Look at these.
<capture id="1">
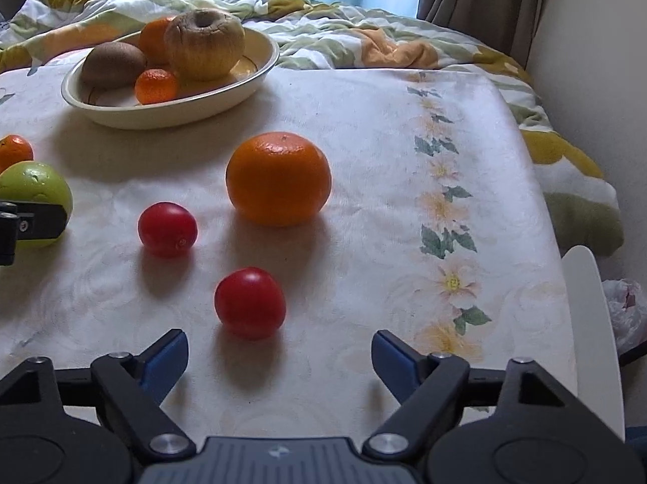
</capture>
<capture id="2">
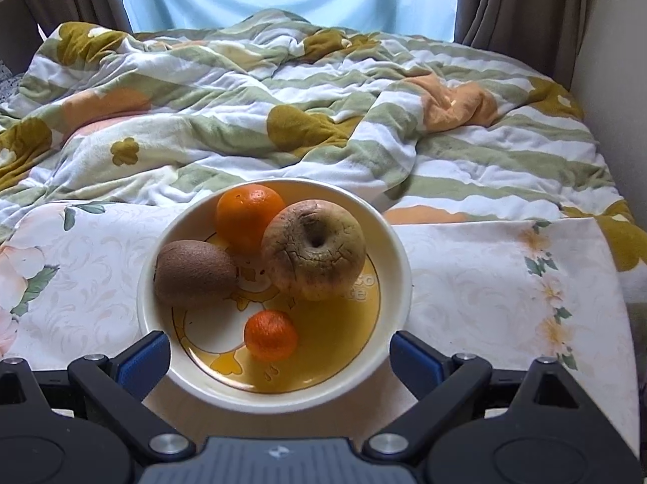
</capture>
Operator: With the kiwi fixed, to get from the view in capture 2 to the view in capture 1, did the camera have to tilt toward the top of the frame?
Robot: No
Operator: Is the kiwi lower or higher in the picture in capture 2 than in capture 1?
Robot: Lower
